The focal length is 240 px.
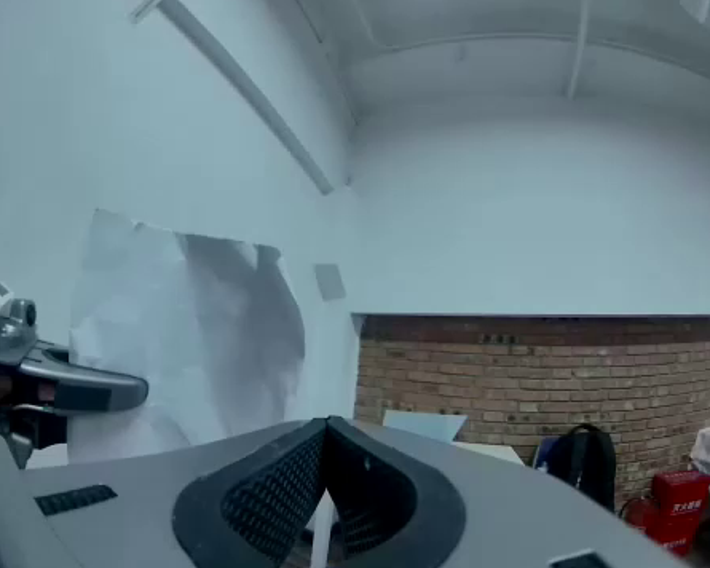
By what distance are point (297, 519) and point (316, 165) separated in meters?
1.46

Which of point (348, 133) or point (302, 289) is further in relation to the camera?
point (348, 133)

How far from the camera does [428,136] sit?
5.392 feet

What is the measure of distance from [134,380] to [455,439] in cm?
139.7

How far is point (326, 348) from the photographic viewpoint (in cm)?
129.5

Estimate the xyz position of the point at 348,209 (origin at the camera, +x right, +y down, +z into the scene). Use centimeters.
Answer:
(-3.3, -45.1, 144.5)

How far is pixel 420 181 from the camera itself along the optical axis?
5.019 ft

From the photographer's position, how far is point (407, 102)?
1.86 m

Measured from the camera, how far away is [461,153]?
1.49 metres

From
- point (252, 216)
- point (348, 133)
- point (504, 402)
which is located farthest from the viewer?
point (348, 133)

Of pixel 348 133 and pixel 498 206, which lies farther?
pixel 348 133

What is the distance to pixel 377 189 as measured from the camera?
1.63 m

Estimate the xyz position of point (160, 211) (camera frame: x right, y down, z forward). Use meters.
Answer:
(-0.567, -0.230, 0.568)

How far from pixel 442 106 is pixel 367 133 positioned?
25.57 inches

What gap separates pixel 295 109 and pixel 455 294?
127.6 cm

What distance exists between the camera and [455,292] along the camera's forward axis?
122.0 cm

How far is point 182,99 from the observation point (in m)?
0.61

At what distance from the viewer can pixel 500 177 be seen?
134.2cm

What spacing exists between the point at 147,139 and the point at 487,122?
2002 mm

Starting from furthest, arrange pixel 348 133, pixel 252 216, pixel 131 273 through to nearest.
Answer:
1. pixel 348 133
2. pixel 252 216
3. pixel 131 273

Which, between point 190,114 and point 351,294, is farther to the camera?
point 351,294

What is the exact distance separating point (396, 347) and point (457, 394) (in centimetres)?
42.6

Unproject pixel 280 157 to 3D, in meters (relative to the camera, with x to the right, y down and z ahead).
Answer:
(-0.358, -0.644, 1.104)
